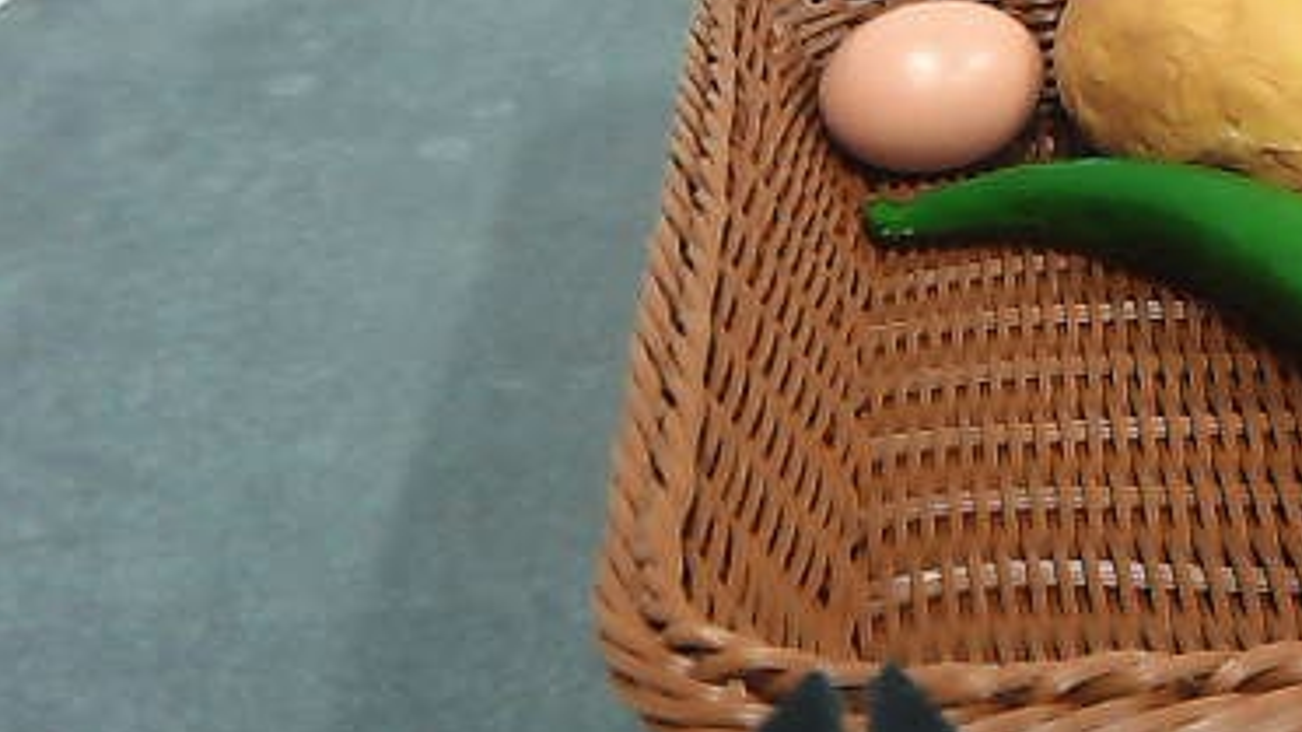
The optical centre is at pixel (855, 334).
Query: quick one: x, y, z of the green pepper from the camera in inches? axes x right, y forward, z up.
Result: (3.4, 12.6, 0.5)
